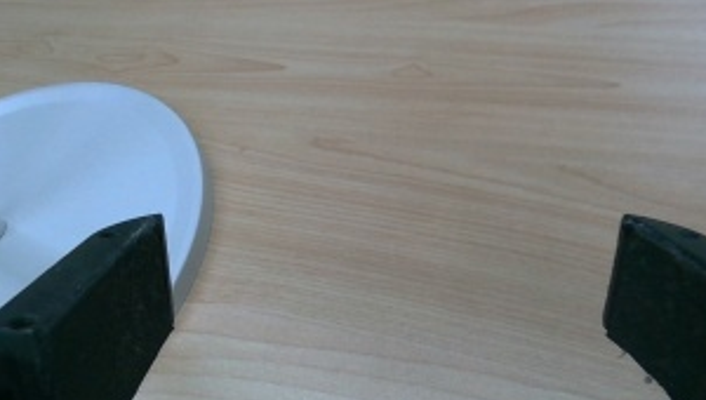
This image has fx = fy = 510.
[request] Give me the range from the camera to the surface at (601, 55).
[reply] Roughly 27 cm.
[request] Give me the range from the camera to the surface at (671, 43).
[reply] Roughly 26 cm.
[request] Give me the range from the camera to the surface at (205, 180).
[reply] Roughly 24 cm.
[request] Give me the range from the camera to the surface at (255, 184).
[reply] Roughly 25 cm.
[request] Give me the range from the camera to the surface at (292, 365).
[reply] Roughly 19 cm.
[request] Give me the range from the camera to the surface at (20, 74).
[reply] Roughly 33 cm.
